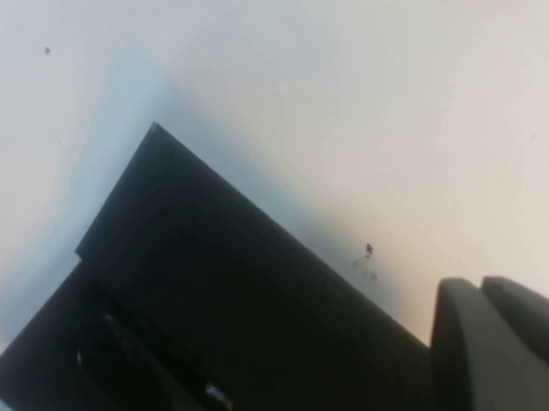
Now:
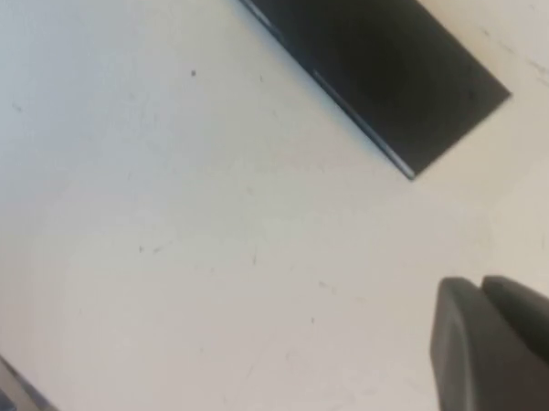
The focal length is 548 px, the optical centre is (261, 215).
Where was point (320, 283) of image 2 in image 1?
out of view
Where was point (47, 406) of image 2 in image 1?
out of view
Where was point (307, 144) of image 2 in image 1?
out of view
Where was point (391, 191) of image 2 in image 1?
out of view
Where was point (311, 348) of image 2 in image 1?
out of view
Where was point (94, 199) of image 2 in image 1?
out of view
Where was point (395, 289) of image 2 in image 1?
out of view
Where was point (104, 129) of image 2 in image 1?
out of view
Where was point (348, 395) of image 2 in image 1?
out of view
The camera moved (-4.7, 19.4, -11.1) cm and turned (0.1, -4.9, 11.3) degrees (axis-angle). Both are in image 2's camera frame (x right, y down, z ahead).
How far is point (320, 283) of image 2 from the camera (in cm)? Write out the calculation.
Same point in image 1: out of view, so can't triangulate
Estimated depth ≈ 35.4 cm
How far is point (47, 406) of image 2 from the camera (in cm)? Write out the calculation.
Same point in image 1: out of view, so can't triangulate
Estimated depth ≈ 38.6 cm
